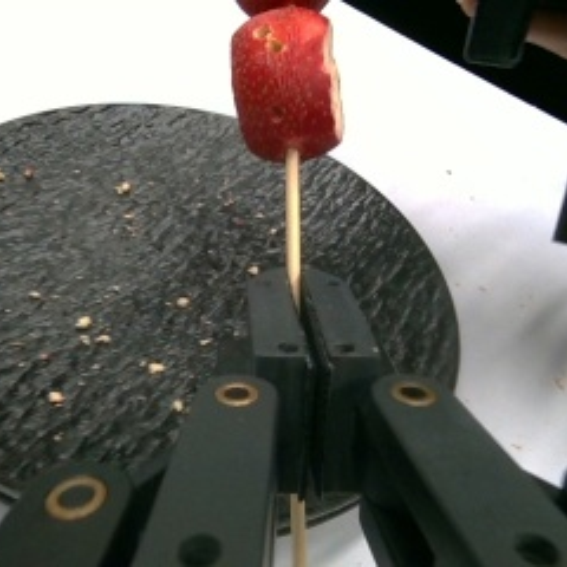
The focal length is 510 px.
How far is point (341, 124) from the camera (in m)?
0.101
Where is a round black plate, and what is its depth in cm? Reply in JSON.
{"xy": [15, 253], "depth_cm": 18.3}
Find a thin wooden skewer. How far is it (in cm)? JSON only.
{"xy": [298, 516], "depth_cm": 8.9}
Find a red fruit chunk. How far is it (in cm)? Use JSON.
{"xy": [284, 76], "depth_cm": 9.7}
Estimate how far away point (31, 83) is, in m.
0.291
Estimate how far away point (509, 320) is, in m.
0.236
